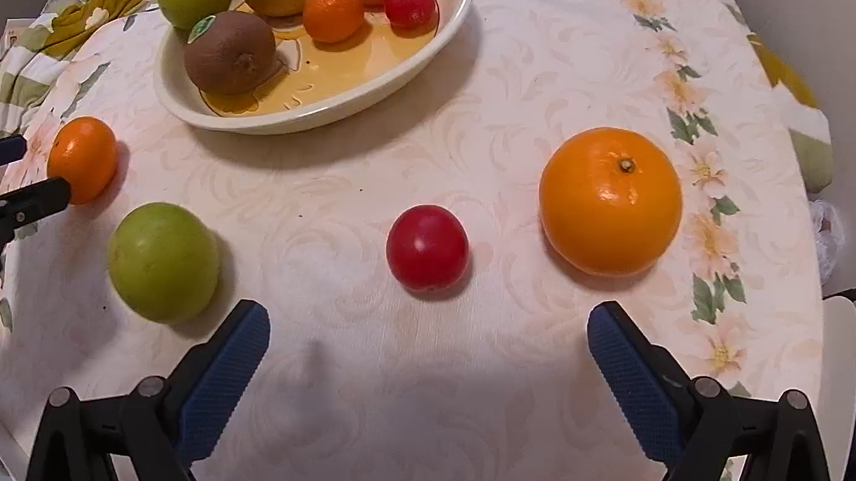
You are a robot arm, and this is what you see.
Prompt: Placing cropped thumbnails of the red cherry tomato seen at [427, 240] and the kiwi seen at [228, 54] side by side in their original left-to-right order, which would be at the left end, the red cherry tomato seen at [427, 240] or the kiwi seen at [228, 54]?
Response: The kiwi.

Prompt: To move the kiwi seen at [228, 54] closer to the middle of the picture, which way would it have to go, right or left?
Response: Right.

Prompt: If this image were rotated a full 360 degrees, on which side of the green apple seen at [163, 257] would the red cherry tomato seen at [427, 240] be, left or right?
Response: Right.

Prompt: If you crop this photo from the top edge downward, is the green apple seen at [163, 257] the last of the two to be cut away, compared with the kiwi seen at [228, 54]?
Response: Yes.

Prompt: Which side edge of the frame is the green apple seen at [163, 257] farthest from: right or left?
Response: Right.

